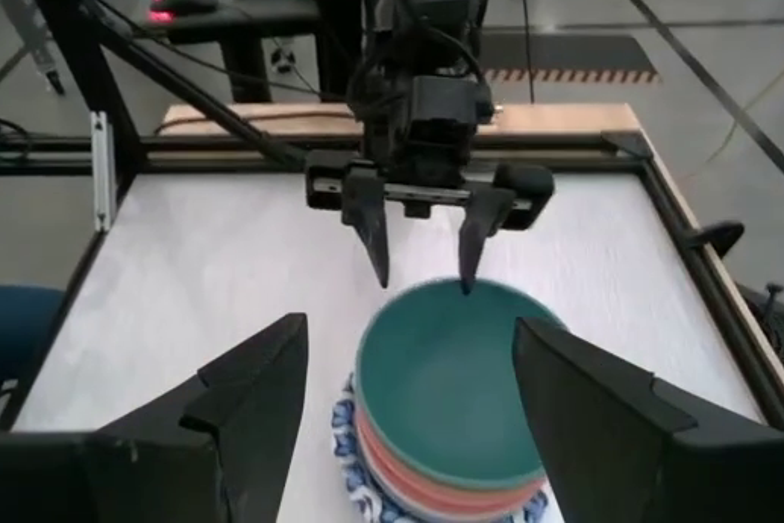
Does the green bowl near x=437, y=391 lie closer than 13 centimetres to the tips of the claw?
No.
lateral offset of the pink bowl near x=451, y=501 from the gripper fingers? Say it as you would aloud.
Right: five centimetres.
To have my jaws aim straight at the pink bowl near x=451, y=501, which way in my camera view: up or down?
Down.
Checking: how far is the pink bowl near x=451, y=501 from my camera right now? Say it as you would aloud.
Thirty centimetres.
